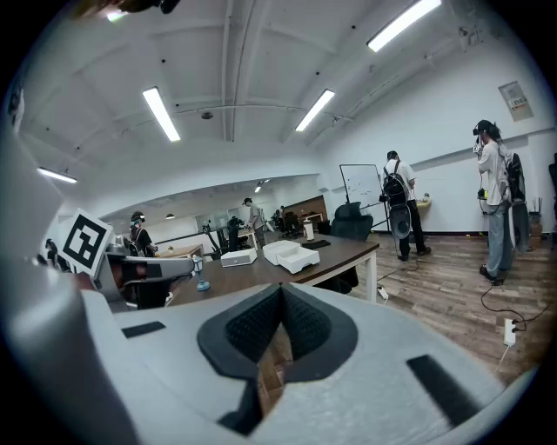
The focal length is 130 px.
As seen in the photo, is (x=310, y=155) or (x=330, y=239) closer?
(x=330, y=239)

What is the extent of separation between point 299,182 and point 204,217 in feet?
12.549

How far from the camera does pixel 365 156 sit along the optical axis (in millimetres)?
2689

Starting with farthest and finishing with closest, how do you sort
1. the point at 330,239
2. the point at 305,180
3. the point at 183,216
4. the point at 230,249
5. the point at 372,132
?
the point at 305,180
the point at 183,216
the point at 372,132
the point at 230,249
the point at 330,239

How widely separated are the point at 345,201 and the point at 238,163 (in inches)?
127.40

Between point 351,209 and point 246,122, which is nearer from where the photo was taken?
point 351,209

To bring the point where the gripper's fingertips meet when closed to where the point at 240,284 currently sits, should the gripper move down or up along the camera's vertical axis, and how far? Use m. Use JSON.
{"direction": "down", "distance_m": 0.283}

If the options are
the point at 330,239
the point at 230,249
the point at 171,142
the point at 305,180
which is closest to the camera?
the point at 330,239

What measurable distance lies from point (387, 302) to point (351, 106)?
374.3 centimetres

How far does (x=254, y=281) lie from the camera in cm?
62.3

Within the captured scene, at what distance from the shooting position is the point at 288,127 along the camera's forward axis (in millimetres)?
3304

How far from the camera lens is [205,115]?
1608 mm

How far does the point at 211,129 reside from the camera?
9.151 ft

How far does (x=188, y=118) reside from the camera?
7.170 ft

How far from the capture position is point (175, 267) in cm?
14.0

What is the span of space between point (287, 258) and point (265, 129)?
3711 millimetres

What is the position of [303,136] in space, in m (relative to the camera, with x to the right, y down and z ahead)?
(0.736, -2.584, 3.726)

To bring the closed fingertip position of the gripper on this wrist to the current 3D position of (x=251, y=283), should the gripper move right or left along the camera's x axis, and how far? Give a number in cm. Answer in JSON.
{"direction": "left", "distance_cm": 13.1}

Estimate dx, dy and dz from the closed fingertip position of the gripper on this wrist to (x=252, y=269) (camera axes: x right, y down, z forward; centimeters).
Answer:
(-16.5, 27.3, 68.5)

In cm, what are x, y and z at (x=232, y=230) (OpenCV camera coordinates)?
(-74.4, 19.3, 199.9)

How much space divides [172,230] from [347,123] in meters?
6.098

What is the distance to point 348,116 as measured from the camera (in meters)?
2.512

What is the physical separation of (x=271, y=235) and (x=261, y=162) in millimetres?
2717

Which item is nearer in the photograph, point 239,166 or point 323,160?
point 239,166

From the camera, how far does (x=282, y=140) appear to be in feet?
12.351

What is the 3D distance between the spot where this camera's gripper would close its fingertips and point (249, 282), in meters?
0.605

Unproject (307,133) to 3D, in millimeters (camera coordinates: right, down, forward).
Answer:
(835, -2574, 3516)
